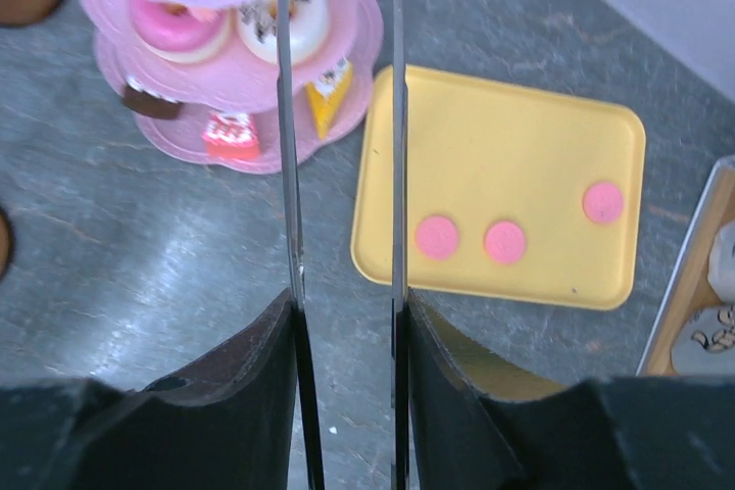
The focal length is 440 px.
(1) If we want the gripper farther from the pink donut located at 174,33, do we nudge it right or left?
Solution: Right.
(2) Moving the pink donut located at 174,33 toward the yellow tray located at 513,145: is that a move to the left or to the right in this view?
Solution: Right.
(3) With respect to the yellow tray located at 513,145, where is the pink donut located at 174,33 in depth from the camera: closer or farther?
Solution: Closer.
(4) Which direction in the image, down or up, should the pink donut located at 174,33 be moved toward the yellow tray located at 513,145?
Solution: Down.
